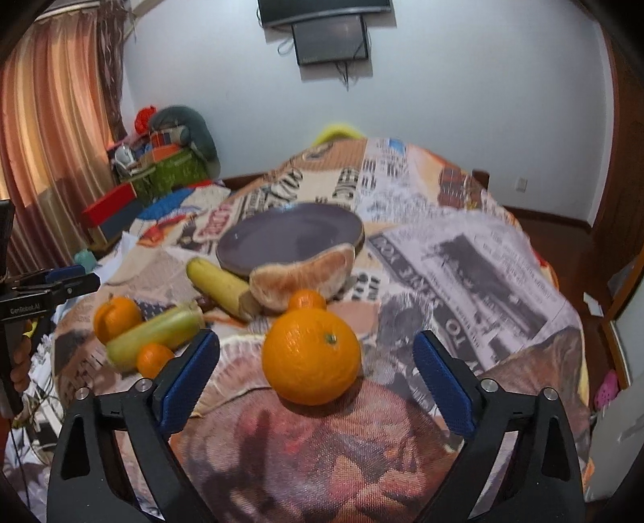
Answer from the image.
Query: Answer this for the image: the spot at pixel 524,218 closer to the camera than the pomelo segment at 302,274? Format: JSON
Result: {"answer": false}
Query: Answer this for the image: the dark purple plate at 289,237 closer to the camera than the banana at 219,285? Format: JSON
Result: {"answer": false}
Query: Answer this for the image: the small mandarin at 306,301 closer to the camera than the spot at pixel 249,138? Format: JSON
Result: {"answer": true}
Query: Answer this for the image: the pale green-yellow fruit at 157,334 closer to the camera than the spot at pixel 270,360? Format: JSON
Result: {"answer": false}
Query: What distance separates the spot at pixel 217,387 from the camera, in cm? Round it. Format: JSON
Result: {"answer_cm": 16}
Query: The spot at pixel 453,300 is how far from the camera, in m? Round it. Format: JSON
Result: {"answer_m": 0.22}
